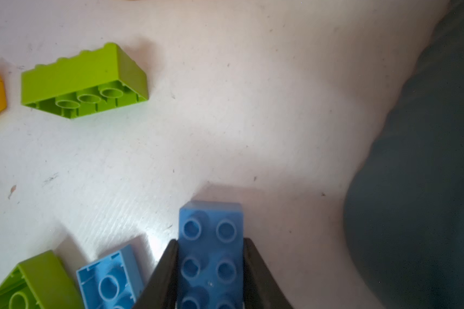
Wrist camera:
### If the box drawn around the blue lego located at column 210, row 221 is expanded until it covers the studs-up green brick located at column 93, row 82 too, which vertical edge of the box stays where it was, the right or left one?
right

### Seen from behind a backlit sign showing this photo, does the studs-up green brick located at column 93, row 82 appear to the left or right of the blue lego located at column 210, row 221?
right

### If this photo were rotated 180 degrees, which would then sit nearer the top edge, the studs-up green brick located at column 93, row 82 or the blue lego located at column 210, row 221?
the blue lego

